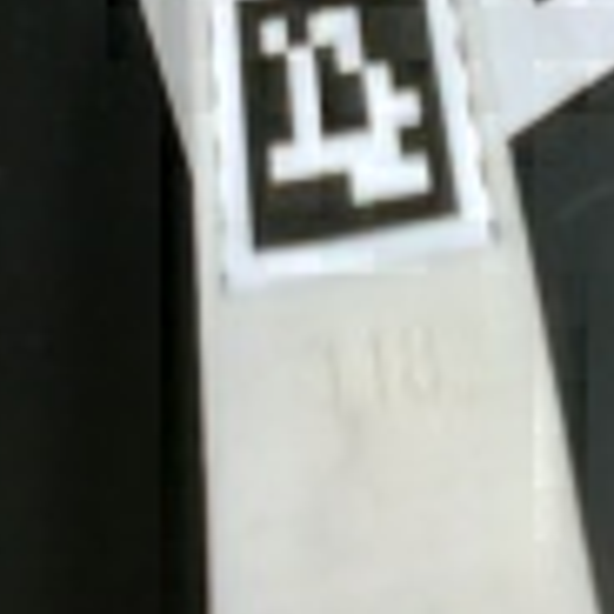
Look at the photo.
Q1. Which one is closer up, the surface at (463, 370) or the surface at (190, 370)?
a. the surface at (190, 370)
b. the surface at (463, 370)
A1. b

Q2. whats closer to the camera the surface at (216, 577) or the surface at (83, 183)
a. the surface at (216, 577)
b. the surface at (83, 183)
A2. a

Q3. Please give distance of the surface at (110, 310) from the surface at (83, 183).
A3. 0.5 inches

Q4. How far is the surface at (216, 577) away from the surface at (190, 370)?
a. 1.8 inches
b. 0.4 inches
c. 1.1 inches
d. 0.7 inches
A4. a

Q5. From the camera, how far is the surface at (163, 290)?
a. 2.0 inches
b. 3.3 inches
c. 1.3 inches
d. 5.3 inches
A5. d

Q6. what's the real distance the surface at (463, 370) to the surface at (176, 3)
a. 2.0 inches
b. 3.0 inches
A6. b

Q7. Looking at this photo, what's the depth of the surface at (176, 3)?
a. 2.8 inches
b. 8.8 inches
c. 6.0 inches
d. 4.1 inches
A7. c

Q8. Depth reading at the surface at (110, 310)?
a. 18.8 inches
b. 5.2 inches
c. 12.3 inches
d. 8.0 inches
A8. b

